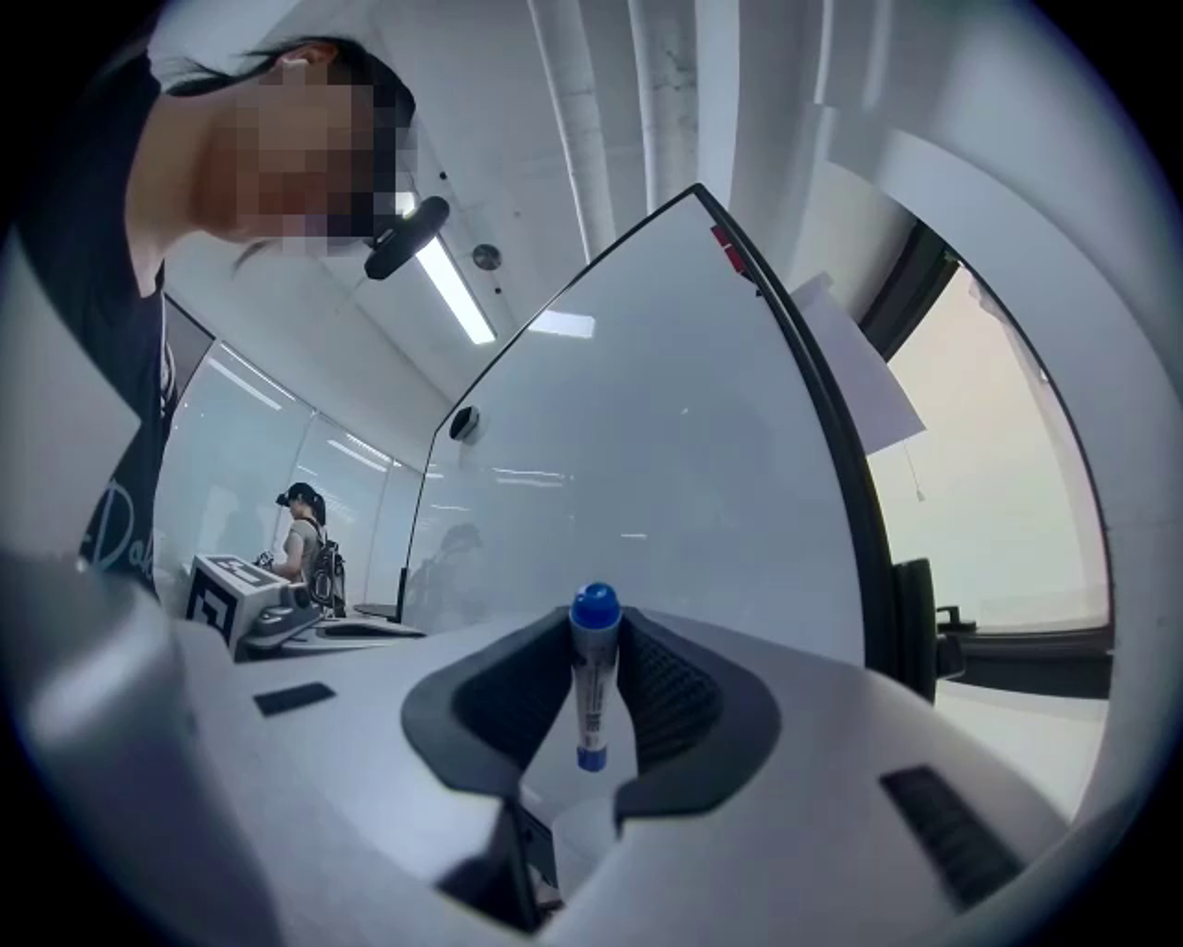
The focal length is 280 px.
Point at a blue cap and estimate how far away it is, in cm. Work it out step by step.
Position in the image: (597, 609)
Endpoints: (572, 606), (620, 606)
Size in pixels = 620 − 572 = 48 px
Real size ≈ 1.7 cm
Depth = focal length × real size / size in pixels = 280 × 1.7 / 48 = 9.9 cm
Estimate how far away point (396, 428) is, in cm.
279.4
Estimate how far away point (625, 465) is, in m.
0.277
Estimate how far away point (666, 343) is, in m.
0.282
